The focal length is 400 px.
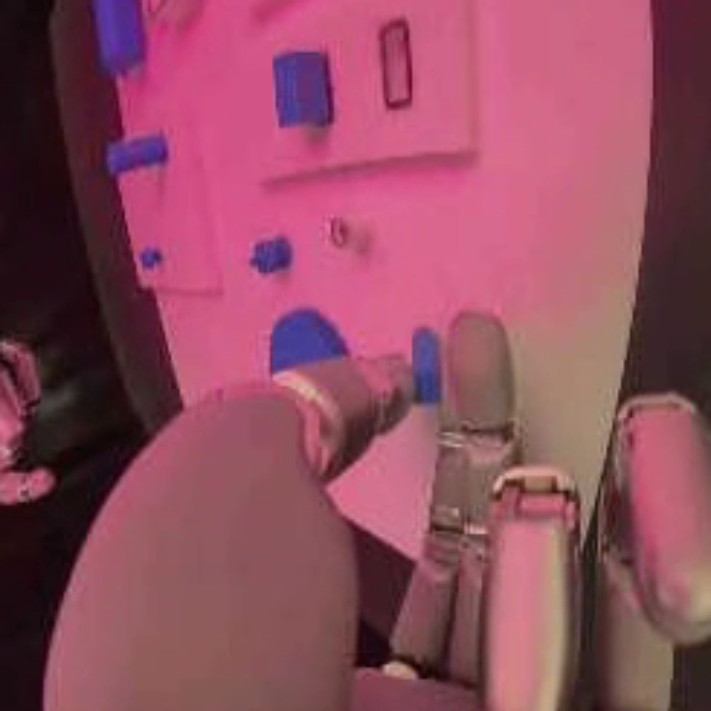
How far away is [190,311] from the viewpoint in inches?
12.42

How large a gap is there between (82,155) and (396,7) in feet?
1.591

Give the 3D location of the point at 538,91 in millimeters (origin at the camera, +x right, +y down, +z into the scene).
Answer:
(52, -64, 102)

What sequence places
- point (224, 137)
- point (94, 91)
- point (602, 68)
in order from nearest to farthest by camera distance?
1. point (602, 68)
2. point (224, 137)
3. point (94, 91)

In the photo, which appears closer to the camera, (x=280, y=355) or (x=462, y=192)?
(x=462, y=192)

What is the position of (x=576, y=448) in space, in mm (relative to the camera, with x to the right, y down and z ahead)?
(79, 24, 127)

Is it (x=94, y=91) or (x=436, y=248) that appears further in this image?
(x=94, y=91)

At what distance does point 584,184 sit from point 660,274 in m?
0.030

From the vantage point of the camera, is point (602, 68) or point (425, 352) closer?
point (602, 68)

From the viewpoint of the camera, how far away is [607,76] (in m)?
0.088

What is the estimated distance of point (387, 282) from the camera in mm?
165

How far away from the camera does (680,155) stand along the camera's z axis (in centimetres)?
8.2

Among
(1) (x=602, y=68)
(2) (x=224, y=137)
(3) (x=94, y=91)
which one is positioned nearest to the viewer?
(1) (x=602, y=68)

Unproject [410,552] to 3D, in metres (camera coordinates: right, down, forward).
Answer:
(0.031, 0.089, 0.212)

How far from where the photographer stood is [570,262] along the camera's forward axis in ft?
0.368

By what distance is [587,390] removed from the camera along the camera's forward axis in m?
0.119

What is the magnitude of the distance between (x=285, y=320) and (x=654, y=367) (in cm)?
16.5

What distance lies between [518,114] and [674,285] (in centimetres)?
6.1

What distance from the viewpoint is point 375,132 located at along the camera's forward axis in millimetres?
137

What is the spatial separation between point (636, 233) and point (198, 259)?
24.5 cm

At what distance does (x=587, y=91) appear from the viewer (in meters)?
0.093

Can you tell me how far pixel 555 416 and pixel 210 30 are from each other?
0.227m

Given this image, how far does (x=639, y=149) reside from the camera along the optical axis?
0.291ft
